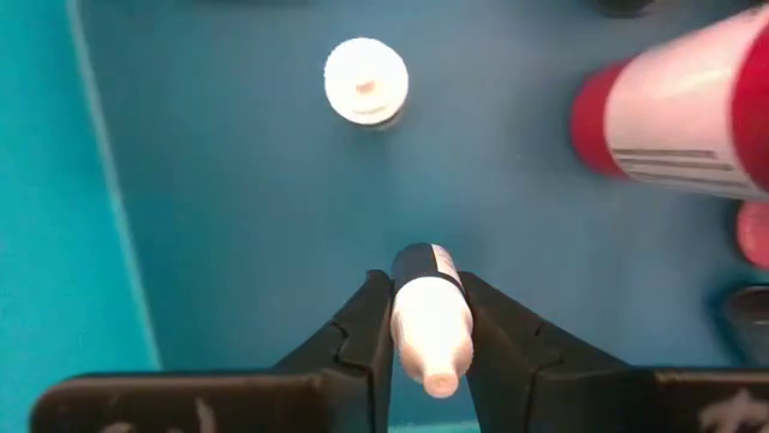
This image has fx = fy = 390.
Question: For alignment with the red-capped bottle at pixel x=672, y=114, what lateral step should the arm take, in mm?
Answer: right by 44 mm

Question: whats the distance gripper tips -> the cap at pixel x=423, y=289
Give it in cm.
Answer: ~2.5 cm

